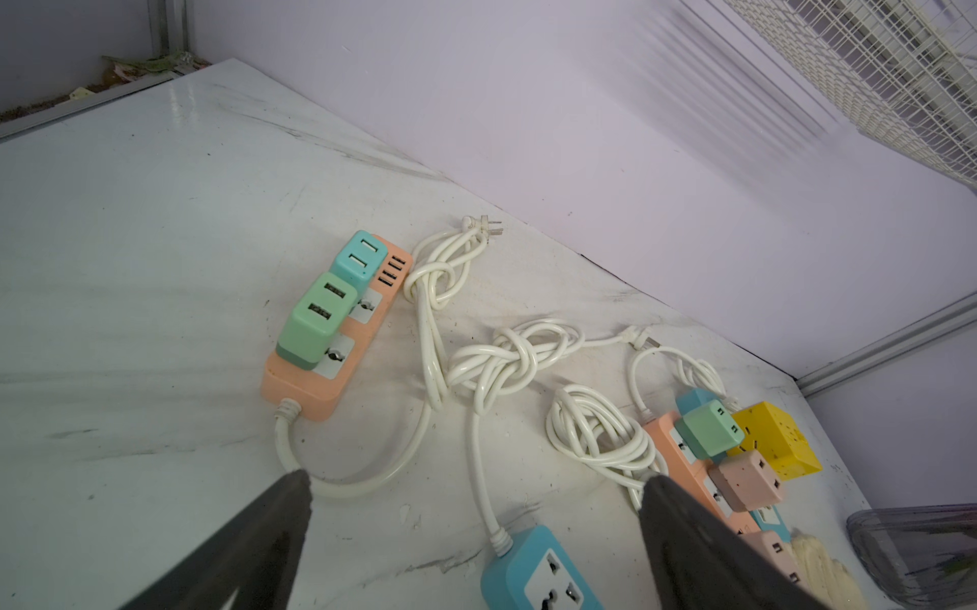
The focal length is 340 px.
the light blue power strip at (x=534, y=570) offset above or below gripper aim (wrist camera) ... 15.1 centimeters down
the light blue power strip at (x=534, y=570) along-axis offset from fingertips ... 5.8 centimeters
required lateral move for the light blue power strip at (x=534, y=570) ... right
